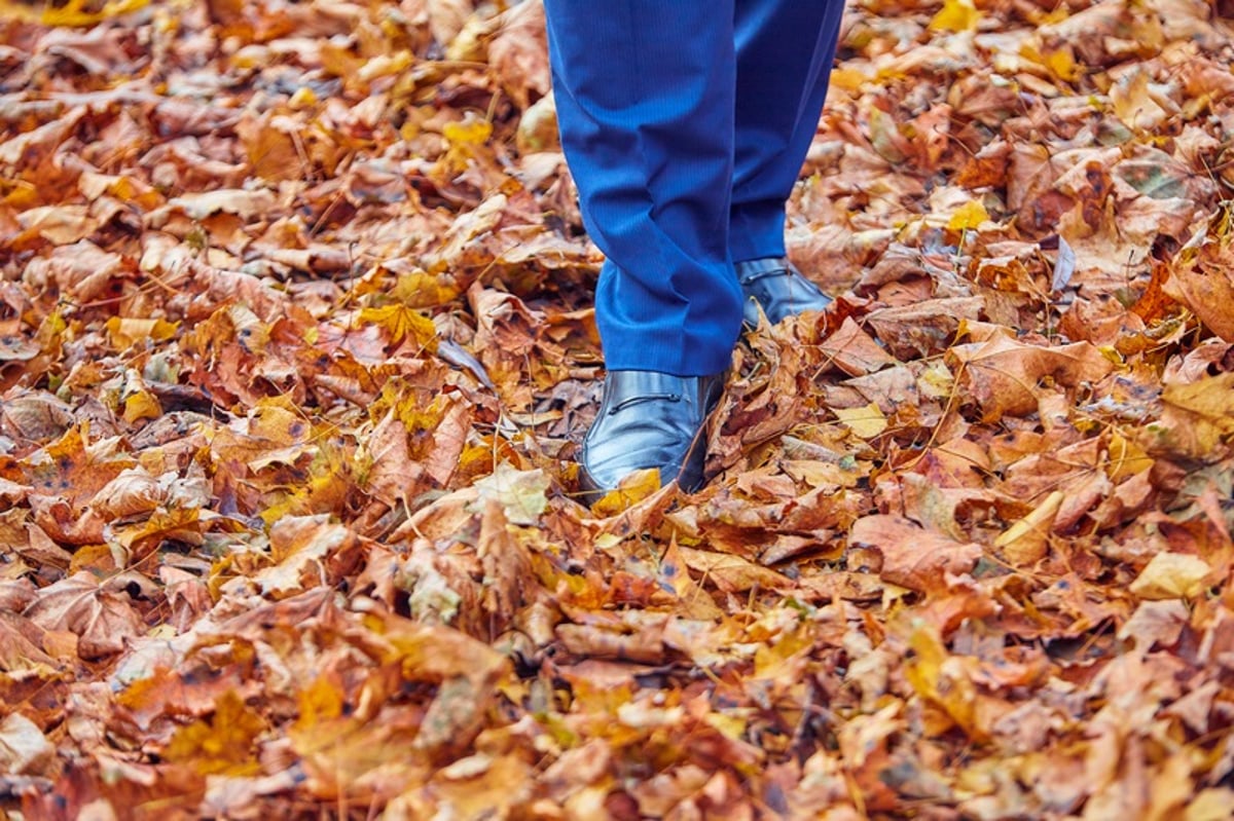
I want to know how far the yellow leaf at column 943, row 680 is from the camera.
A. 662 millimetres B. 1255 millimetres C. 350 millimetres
B

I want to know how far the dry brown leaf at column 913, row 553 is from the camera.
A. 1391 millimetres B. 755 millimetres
A

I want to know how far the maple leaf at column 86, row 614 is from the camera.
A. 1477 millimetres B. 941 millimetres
A

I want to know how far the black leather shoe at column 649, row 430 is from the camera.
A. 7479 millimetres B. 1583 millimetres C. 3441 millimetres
B

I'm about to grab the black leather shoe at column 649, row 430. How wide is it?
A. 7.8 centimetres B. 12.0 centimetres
B

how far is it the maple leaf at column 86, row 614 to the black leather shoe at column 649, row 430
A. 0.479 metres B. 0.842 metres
A

